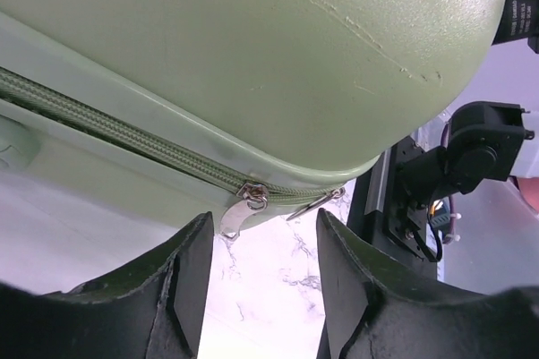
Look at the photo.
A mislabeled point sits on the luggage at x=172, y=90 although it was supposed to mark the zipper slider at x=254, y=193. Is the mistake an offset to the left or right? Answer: left
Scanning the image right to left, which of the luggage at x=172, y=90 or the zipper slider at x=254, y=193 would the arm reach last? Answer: the luggage
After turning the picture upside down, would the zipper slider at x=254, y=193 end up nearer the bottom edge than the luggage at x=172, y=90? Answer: no
